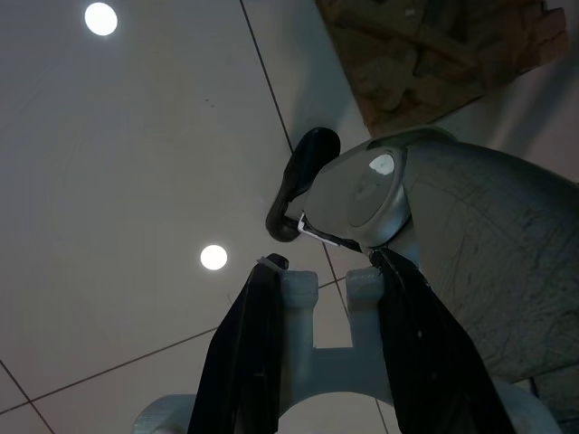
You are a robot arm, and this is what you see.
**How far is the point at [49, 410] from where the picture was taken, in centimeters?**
~65.8 cm

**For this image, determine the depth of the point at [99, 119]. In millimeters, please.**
~552 mm

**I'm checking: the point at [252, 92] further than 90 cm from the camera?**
no

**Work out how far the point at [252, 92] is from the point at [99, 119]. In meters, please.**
~0.234 m

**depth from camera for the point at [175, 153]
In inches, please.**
~22.8 in

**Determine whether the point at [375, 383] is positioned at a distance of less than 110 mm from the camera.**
yes

